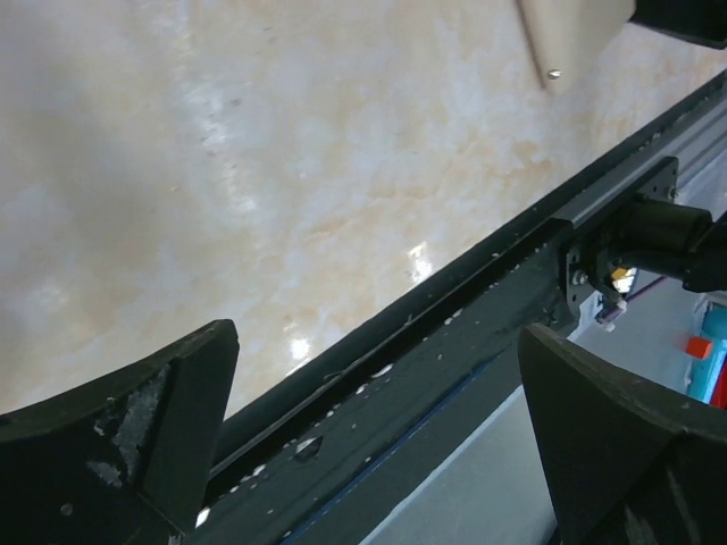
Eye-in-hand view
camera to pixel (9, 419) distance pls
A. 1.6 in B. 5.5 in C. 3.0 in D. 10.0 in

C

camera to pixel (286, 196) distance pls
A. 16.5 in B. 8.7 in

B

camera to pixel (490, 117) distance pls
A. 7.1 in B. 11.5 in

B

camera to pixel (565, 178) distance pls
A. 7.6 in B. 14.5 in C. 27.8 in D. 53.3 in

B

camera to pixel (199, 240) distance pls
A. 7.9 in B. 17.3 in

A

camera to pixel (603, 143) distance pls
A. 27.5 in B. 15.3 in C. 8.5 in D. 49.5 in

B

